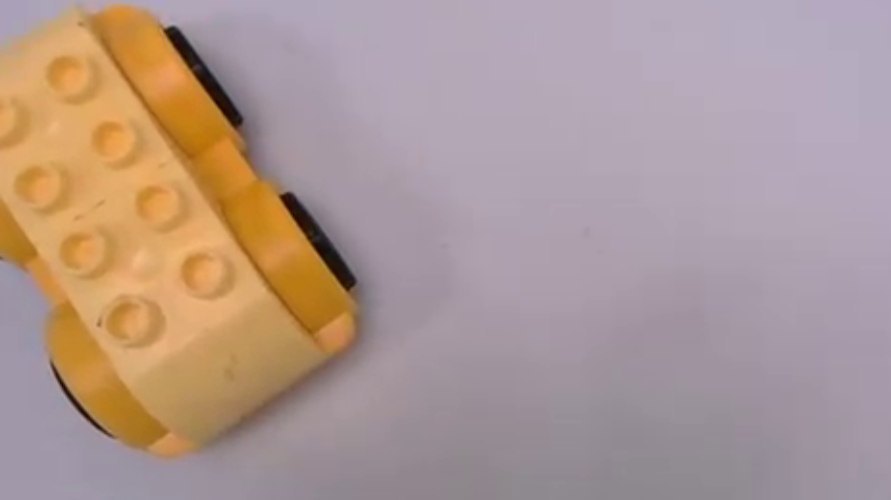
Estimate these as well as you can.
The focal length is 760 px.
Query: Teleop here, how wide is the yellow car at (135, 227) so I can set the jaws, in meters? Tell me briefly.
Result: A grasp on the yellow car at (135, 227) requires a jaw opening of about 0.051 meters.
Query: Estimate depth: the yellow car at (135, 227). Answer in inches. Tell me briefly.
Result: The distance between the lens and the yellow car at (135, 227) is 5.6 inches.
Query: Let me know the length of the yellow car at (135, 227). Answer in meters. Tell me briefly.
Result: Along its longest axis, the yellow car at (135, 227) measures 0.089 meters.
